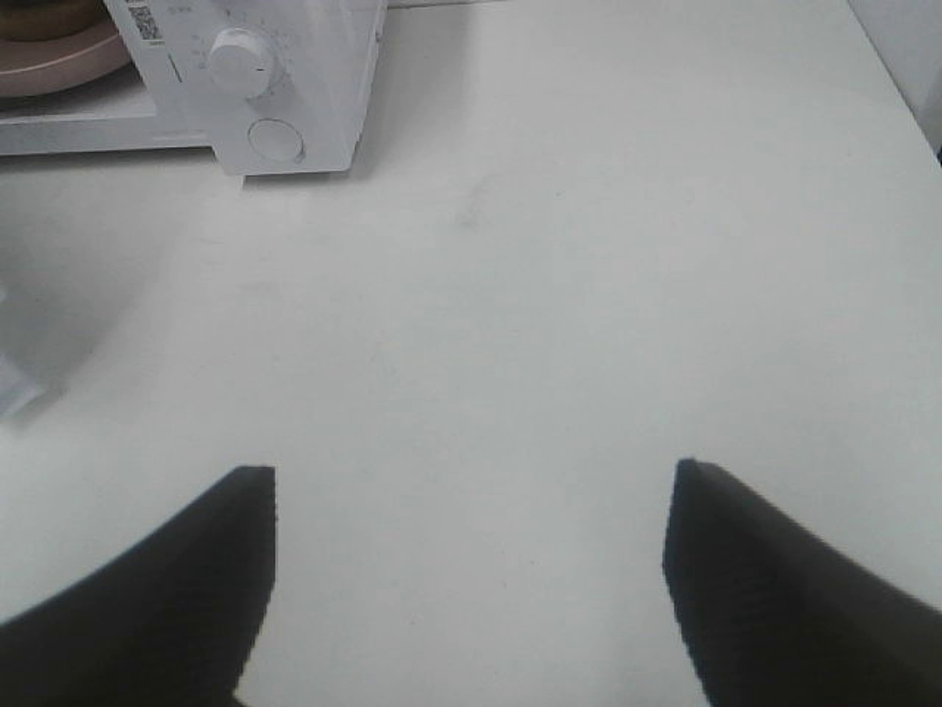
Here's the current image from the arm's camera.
Sighting down the gripper, is the microwave at (262, 81) within 0.05 metres of that line? Reply YES or NO.

NO

How far ahead of your fingertips is the microwave at (262, 81), counting only the way the gripper faces?

0.358 metres

